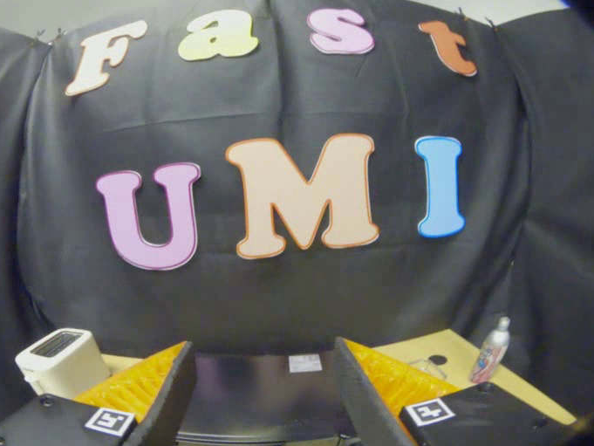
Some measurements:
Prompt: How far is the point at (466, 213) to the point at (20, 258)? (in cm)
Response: 141.1 cm

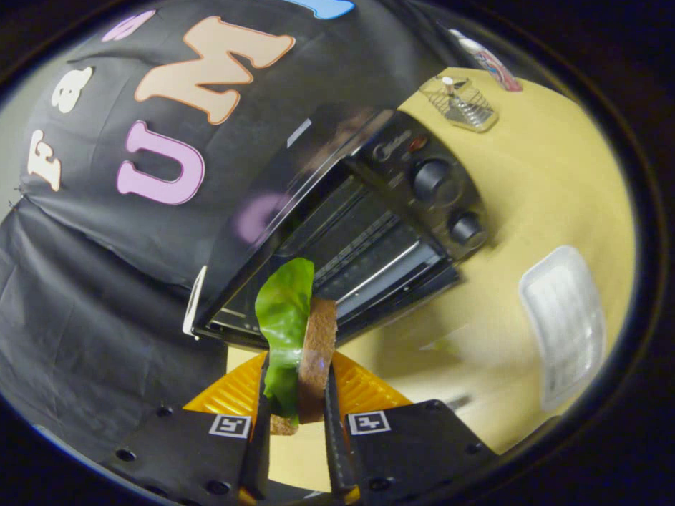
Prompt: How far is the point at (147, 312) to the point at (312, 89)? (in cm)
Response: 104.3 cm

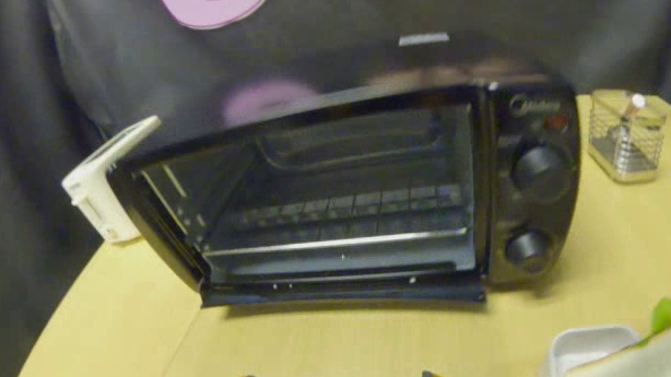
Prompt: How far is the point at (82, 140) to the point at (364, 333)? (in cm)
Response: 94.0 cm

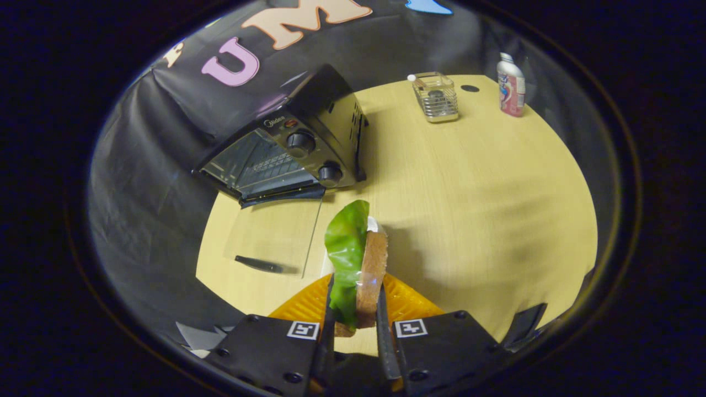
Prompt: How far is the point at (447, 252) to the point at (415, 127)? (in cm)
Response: 30.4 cm

